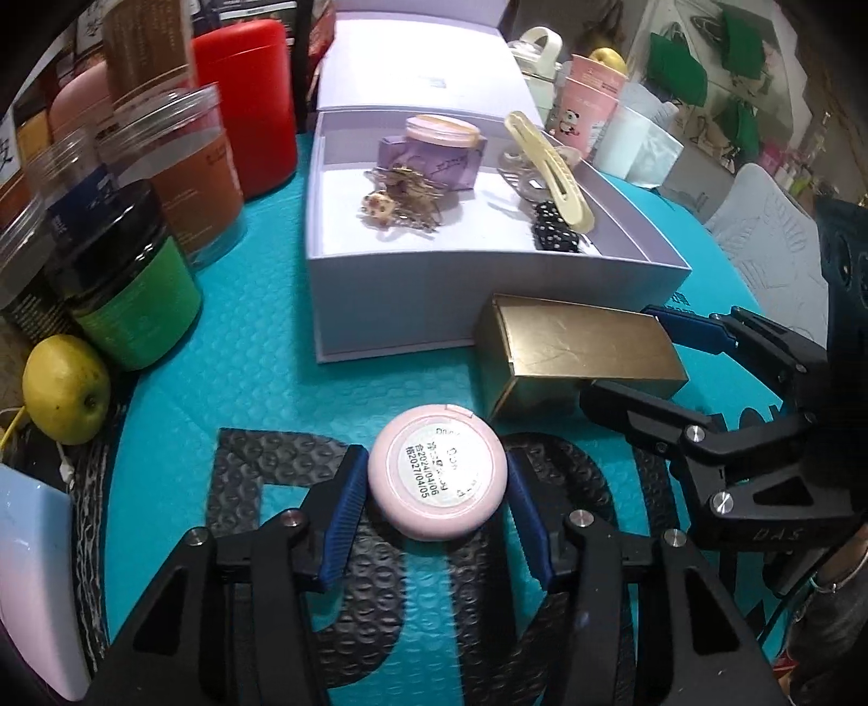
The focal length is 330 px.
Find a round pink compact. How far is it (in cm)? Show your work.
Pixel: (438, 477)
Edges: (375, 502), (501, 442)
Size in the image = sqrt((501 - 375)**2 + (502 - 442)**2) = 140 px
Physical size ~ 4.7 cm
Distance = focal length * physical size / size in the image = 330 * 4.7 / 140 = 11.1 cm
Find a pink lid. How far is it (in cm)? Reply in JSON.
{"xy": [443, 132], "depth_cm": 18.4}
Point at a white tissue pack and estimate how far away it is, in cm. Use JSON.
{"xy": [640, 142], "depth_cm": 33.8}
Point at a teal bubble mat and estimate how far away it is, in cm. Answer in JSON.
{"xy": [261, 348], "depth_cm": 14.7}
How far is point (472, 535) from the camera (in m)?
0.117
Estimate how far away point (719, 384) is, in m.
0.189
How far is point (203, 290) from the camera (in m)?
0.160
